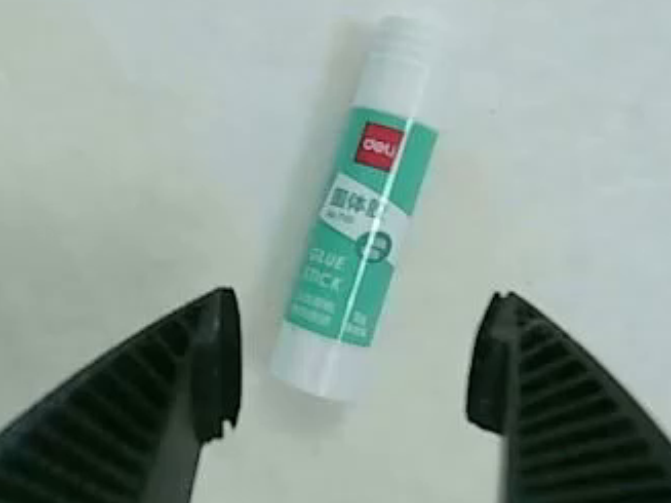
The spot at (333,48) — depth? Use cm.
I'd estimate 21.6 cm.
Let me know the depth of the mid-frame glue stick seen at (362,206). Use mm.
It's about 203 mm away.
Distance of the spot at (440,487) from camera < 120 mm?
No
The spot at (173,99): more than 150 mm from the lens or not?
Yes
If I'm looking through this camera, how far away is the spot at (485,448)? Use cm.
That's 22.2 cm.
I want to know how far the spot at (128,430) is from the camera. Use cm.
10.5 cm or so.
